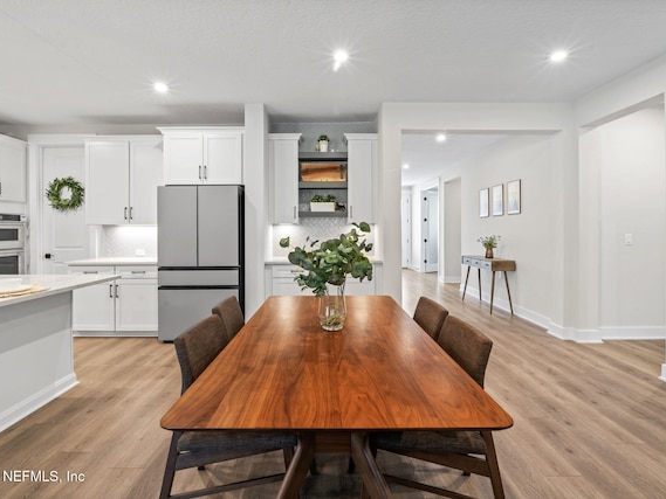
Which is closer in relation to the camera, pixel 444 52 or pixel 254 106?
pixel 444 52

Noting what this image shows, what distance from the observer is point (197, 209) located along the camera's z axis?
156 inches

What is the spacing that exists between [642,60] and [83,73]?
4.89m

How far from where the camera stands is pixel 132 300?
420cm

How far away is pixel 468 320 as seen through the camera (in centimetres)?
497

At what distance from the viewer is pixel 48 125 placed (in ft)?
15.8

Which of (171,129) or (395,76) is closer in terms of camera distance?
(395,76)

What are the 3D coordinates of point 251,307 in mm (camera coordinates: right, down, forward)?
(-938, 668, 4153)

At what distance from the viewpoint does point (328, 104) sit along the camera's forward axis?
411 centimetres

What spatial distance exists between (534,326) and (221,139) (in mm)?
4486

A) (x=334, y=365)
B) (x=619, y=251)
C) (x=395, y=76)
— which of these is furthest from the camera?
(x=619, y=251)

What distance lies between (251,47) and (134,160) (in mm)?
2445

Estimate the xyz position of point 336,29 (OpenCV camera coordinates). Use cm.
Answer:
(2, -158, 262)

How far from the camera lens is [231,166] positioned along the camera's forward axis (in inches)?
167

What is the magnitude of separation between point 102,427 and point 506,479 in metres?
2.33

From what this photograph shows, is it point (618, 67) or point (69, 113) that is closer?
point (618, 67)

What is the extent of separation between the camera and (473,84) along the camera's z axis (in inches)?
141

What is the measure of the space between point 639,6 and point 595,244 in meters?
2.42

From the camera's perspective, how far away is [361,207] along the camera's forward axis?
4.47 meters

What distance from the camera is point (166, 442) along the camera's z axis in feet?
6.89

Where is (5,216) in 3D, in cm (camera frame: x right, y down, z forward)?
(-393, -39, 433)

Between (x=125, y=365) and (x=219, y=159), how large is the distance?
2.38m

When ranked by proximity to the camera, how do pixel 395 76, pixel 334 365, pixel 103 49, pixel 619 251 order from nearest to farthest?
pixel 334 365, pixel 103 49, pixel 395 76, pixel 619 251
